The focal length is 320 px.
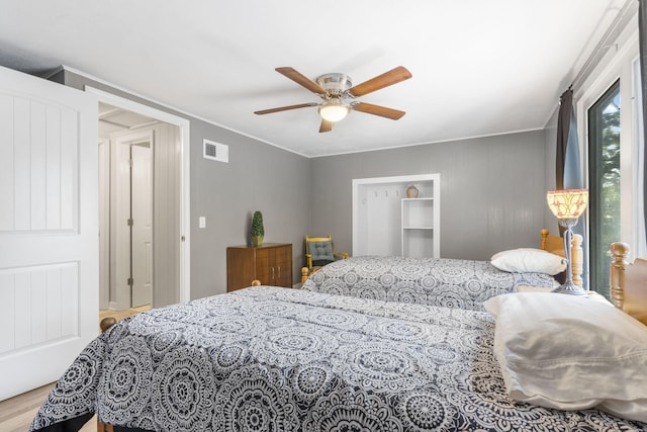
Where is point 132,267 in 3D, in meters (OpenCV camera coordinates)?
(-2.54, 0.69, 4.30)

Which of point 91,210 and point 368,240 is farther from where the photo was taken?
point 368,240

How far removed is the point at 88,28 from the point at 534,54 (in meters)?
2.84

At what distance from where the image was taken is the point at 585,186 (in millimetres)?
2553

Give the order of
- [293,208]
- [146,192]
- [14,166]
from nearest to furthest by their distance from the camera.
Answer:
1. [14,166]
2. [146,192]
3. [293,208]

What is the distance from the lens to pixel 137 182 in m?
4.29

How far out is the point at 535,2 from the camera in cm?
168

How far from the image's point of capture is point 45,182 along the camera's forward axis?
222cm

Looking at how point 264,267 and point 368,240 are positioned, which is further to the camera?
point 368,240

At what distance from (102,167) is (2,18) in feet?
8.81

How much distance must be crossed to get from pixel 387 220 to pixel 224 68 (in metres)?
3.76

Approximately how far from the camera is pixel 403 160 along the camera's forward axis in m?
4.88

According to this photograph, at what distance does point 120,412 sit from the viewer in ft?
3.92

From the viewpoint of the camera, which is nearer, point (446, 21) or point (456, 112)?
point (446, 21)

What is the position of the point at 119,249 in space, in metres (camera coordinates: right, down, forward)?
(-2.65, 0.43, 4.20)

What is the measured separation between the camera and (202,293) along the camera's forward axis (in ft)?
11.8

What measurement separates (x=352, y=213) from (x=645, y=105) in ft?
13.5

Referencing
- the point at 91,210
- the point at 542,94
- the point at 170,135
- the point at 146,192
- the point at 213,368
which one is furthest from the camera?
the point at 146,192

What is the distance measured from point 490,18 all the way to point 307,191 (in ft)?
13.2

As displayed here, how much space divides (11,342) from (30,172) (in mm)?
1108

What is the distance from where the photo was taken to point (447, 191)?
4.60 m

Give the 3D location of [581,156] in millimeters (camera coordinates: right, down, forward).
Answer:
(2044, -472, 2555)

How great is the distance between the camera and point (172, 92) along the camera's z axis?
2.86 meters
